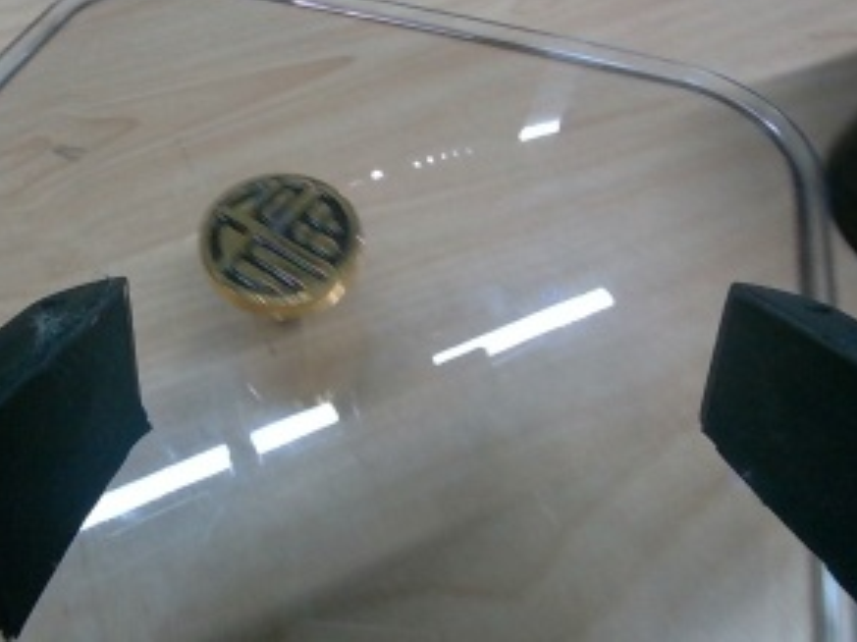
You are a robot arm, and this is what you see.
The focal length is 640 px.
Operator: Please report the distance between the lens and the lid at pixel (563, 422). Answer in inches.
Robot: Its depth is about 5.6 inches.
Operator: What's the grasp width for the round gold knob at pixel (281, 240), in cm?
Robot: That'd be about 3.1 centimeters.
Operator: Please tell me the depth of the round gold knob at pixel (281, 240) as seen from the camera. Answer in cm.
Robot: The round gold knob at pixel (281, 240) sits about 12.9 centimeters away.
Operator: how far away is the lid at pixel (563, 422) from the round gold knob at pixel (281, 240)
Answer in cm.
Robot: That's roughly 7.5 centimeters.
